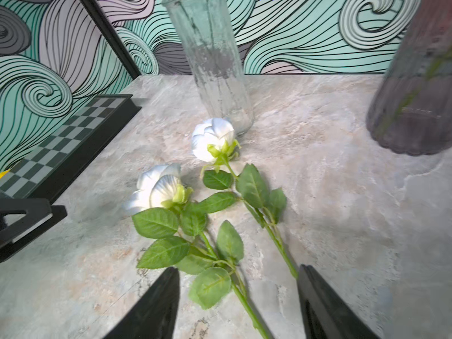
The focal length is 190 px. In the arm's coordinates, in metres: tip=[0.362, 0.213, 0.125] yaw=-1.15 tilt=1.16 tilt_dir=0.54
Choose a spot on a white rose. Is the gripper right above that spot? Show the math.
White rose: at (213, 132)
Going straight down, the gripper lands at: (271, 304)
Error right in the picture ≈ -0.056 m
Error up in the picture ≈ 0.191 m
Picture right, in the arm's axes = (cos(yaw), sin(yaw)) = (cos(-1.15), sin(-1.15)) = (0.408, -0.913)
Picture up, in the arm's axes = (-sin(yaw), cos(yaw)) = (0.913, 0.408)
Move = error right · picture right + error up · picture up = -0.056 · (0.408, -0.913) + 0.191 · (0.913, 0.408) = (0.152, 0.129) m
Goal = tip + move = (0.362, 0.213) + (0.152, 0.129) = (0.514, 0.342) m
Length of the move = √(0.152² + 0.129²) = 0.199 m
Lined up (within 0.02 m)? 0.199 ≥ 0.02, so no
